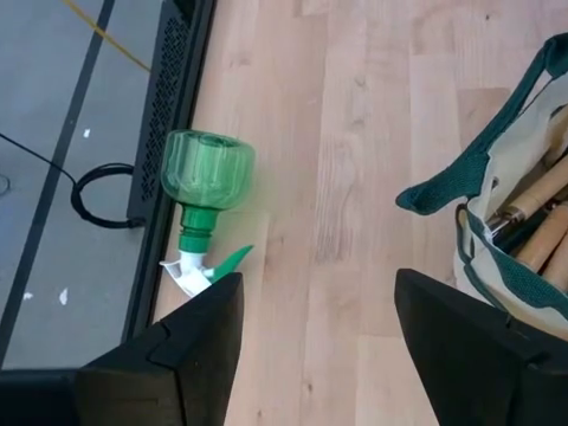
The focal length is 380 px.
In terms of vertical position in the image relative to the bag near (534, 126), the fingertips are further down.
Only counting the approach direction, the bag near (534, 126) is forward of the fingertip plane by 5.5in.
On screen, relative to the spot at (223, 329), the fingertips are higher.
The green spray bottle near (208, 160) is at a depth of 13.7in.
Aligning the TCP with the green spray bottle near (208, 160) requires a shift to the left.
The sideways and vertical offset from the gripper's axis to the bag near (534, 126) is 5.6in to the right and 1.1in up.
